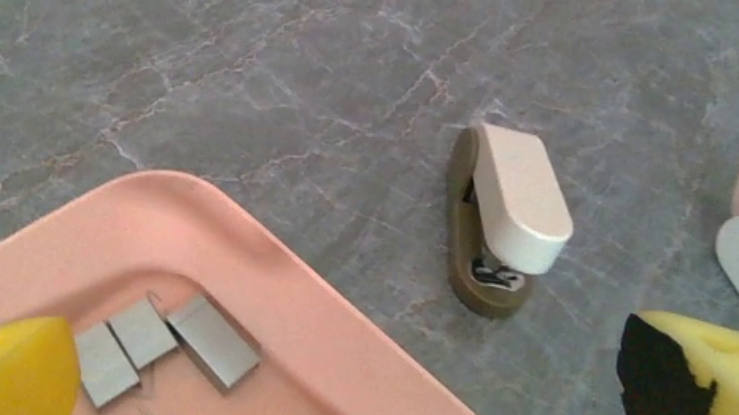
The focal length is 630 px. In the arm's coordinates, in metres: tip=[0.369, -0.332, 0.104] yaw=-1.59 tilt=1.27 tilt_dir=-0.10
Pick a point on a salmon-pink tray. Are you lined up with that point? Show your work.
Salmon-pink tray: at (317, 290)
Going straight down, the gripper lands: below the picture
Error right in the picture ≈ 0.003 m
Error up in the picture ≈ 0.036 m
Picture right, in the arm's axes = (cos(yaw), sin(yaw)) = (cos(-1.59), sin(-1.59)) = (-0.019, -1.000)
Picture up, in the arm's axes = (-sin(yaw), cos(yaw)) = (1.000, -0.019)
Move = error right × picture right + error up × picture up = 0.003 × (-0.019, -1.000) + 0.036 × (1.000, -0.019) = (0.036, -0.004) m
New position = tip + move = (0.369, -0.332) + (0.036, -0.004) = (0.405, -0.336) m
Distance to move = √(0.036² + (-0.004)²) = 0.036 m
Lined up (within 0.02 m)? 0.036 ≥ 0.02, so no
